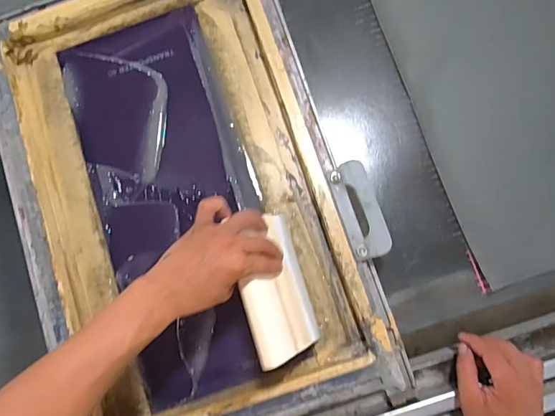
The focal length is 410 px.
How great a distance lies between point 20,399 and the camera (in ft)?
0.991

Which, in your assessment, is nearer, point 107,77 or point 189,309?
point 189,309

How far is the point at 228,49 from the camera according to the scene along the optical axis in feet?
1.929

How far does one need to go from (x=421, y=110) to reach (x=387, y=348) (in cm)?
31.6

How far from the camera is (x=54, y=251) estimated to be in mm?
554

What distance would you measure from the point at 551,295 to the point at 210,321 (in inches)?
47.45

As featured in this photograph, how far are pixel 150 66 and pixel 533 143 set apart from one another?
20.87 inches

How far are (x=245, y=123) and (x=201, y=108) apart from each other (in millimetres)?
66

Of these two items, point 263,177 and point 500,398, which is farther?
point 263,177

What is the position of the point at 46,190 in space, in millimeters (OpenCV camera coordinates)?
(-322, -24, 577)

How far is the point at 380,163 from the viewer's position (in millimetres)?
551

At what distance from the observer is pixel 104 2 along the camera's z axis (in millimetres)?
588

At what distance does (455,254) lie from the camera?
0.537m

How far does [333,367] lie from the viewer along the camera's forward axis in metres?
0.509

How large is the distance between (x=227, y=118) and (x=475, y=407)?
1.515ft

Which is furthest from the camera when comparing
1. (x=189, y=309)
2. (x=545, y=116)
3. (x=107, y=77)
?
(x=107, y=77)

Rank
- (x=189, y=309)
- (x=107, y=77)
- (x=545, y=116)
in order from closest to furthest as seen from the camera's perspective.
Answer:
1. (x=189, y=309)
2. (x=545, y=116)
3. (x=107, y=77)

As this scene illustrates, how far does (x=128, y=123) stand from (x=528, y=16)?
55.5 centimetres

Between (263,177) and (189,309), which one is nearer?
(189,309)

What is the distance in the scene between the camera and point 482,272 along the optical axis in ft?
1.713

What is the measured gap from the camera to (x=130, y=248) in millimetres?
568

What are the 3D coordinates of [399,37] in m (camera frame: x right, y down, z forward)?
(0.168, -0.234, 0.570)

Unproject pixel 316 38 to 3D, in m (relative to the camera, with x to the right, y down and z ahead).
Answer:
(0.054, -0.239, 0.583)
